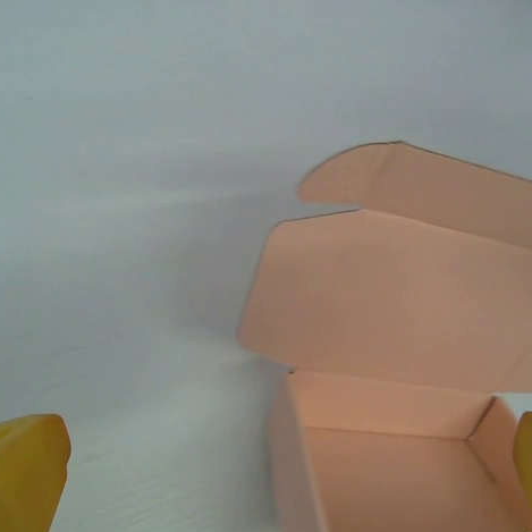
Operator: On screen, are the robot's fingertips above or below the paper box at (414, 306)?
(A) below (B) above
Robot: A
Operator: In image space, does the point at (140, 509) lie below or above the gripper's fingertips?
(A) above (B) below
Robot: B
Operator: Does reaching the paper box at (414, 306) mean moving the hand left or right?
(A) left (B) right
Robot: B
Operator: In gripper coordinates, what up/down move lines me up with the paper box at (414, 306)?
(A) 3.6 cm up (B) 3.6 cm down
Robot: B
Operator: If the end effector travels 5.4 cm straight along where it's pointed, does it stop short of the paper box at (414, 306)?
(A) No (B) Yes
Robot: B
